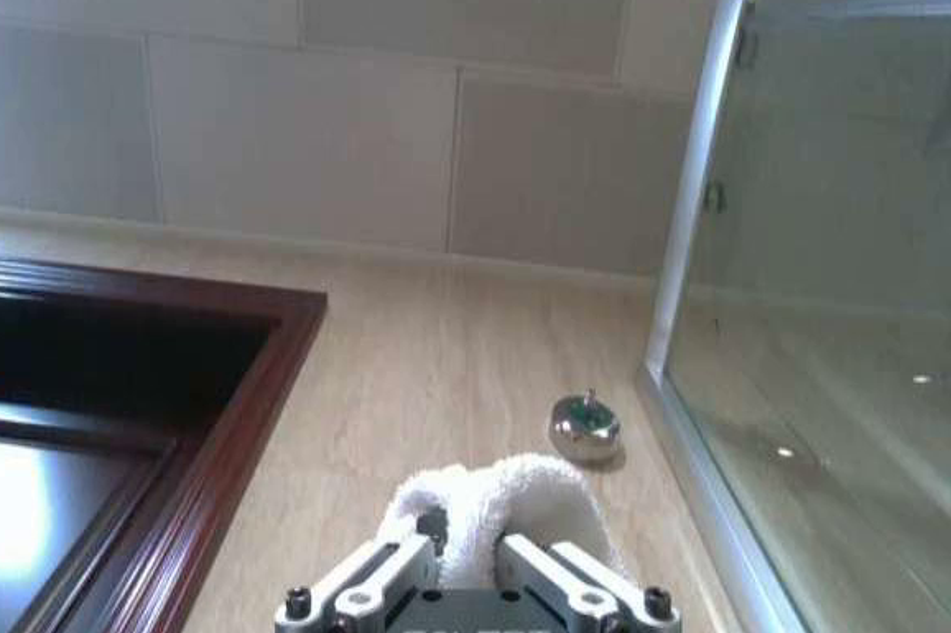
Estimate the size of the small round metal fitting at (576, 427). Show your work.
True size ≈ 8.8 cm
Opposite edges: (550, 427), (621, 427)
Size in the image = 621 - 550 = 71 px
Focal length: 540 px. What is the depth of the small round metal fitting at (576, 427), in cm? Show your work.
Depth = focal length * true size / size in the image = 540 * 8.8 / 71 = 66.9 cm
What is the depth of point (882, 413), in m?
0.45
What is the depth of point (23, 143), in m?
1.09
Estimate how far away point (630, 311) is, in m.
1.02
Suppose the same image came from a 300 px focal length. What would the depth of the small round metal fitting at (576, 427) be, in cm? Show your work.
Depth = focal length * true size / size in the image = 300 * 8.8 / 71 = 37.2 cm
